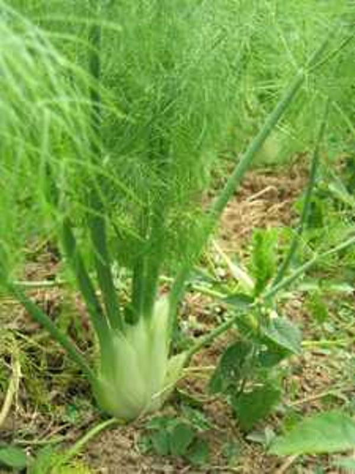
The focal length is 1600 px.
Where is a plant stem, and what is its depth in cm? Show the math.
Pixel: (252, 153)
Edge pixels: (171, 311), (335, 27)
Size in the image = sqrt((335 - 171)**2 + (311 - 27)**2) = 328 px
True size ~ 30.0 cm
Distance = focal length * true size / size in the image = 1600 * 30.0 / 328 = 146.3 cm
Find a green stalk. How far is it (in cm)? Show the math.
Pixel: (306, 202)
Edge pixels: (276, 284), (329, 101)
Size in the image = sqrt((329 - 276)**2 + (284 - 101)**2) = 191 px
True size ~ 18.1 cm
Distance = focal length * true size / size in the image = 1600 * 18.1 / 191 = 151.6 cm
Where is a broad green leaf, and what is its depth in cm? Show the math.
Pixel: (230, 367)
Edge pixels: (213, 393), (245, 342)
Size in the image = sqrt((245 - 213)**2 + (393 - 342)**2) = 60 px
True size ~ 5.7 cm
Distance = focal length * true size / size in the image = 1600 * 5.7 / 60 = 152.0 cm
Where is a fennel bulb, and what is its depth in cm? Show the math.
Pixel: (139, 368)
Edge pixels: (116, 416), (166, 298)
Size in the image = sqrt((166 - 116)**2 + (416 - 298)**2) = 128 px
True size ~ 12.2 cm
Distance = focal length * true size / size in the image = 1600 * 12.2 / 128 = 152.5 cm
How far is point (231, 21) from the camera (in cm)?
143.1
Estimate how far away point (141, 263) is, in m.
1.485
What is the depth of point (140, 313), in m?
1.518
